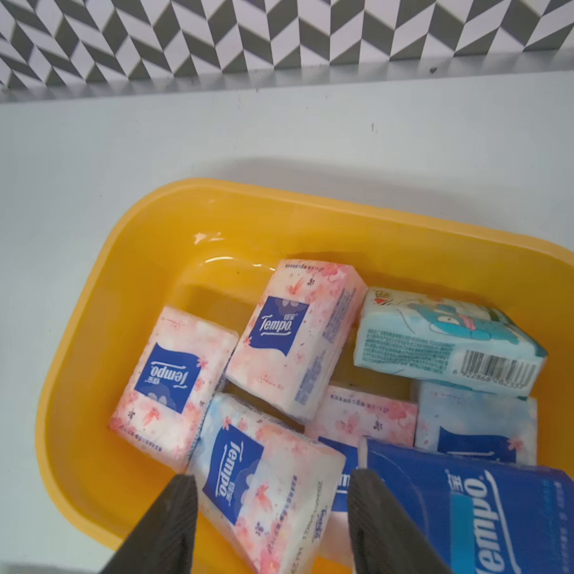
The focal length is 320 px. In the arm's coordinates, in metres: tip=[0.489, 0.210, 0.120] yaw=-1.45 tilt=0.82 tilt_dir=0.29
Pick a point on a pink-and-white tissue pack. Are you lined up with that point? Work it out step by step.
Pink-and-white tissue pack: pixel (261, 492)
Where the gripper would land if lowered vertically: (273, 462)
Error right in the picture ≈ -0.004 m
Error up in the picture ≈ -0.012 m
Picture right, in the arm's axes = (cos(yaw), sin(yaw)) = (cos(-1.45), sin(-1.45)) = (0.121, -0.993)
Picture up, in the arm's axes = (-sin(yaw), cos(yaw)) = (0.993, 0.121)
Move = error right × picture right + error up × picture up = -0.004 × (0.121, -0.993) + (-0.012) × (0.993, 0.121) = (-0.012, 0.003) m
Goal = tip + move = (0.489, 0.210) + (-0.012, 0.003) = (0.477, 0.213) m
Distance to move = √((-0.012)² + 0.003²) = 0.012 m
Lined up (within 0.02 m)? 0.012 < 0.02, so yes
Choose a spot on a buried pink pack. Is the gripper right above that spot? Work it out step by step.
Buried pink pack: pixel (360, 418)
Where the gripper would land if lowered vertically: (273, 462)
Error right in the picture ≈ 0.041 m
Error up in the picture ≈ 0.017 m
Picture right, in the arm's axes = (cos(yaw), sin(yaw)) = (cos(-1.45), sin(-1.45)) = (0.121, -0.993)
Picture up, in the arm's axes = (-sin(yaw), cos(yaw)) = (0.993, 0.121)
Move = error right × picture right + error up × picture up = 0.041 × (0.121, -0.993) + 0.017 × (0.993, 0.121) = (0.022, -0.039) m
Goal = tip + move = (0.489, 0.210) + (0.022, -0.039) = (0.511, 0.171) m
Distance to move = √(0.022² + (-0.039)²) = 0.045 m
Lined up (within 0.02 m)? 0.045 ≥ 0.02, so no
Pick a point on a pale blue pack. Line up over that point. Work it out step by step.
Pale blue pack: pixel (474, 428)
Where the gripper would land if lowered vertically: (273, 462)
Error right in the picture ≈ 0.088 m
Error up in the picture ≈ 0.013 m
Picture right, in the arm's axes = (cos(yaw), sin(yaw)) = (cos(-1.45), sin(-1.45)) = (0.121, -0.993)
Picture up, in the arm's axes = (-sin(yaw), cos(yaw)) = (0.993, 0.121)
Move = error right × picture right + error up × picture up = 0.088 × (0.121, -0.993) + 0.013 × (0.993, 0.121) = (0.024, -0.086) m
Goal = tip + move = (0.489, 0.210) + (0.024, -0.086) = (0.513, 0.124) m
Distance to move = √(0.024² + (-0.086)²) = 0.089 m
Lined up to begin with (within 0.02 m)? 0.089 ≥ 0.02, so no
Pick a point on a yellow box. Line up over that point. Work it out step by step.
Yellow box: pixel (265, 214)
Where the gripper would land if lowered vertically: (273, 462)
Error right in the picture ≈ -0.001 m
Error up in the picture ≈ 0.114 m
Picture right, in the arm's axes = (cos(yaw), sin(yaw)) = (cos(-1.45), sin(-1.45)) = (0.121, -0.993)
Picture up, in the arm's axes = (-sin(yaw), cos(yaw)) = (0.993, 0.121)
Move = error right × picture right + error up × picture up = -0.001 × (0.121, -0.993) + 0.114 × (0.993, 0.121) = (0.113, 0.015) m
Goal = tip + move = (0.489, 0.210) + (0.113, 0.015) = (0.602, 0.225) m
Distance to move = √(0.113² + 0.015²) = 0.114 m
Lined up to begin with (within 0.02 m)? 0.114 ≥ 0.02, so no
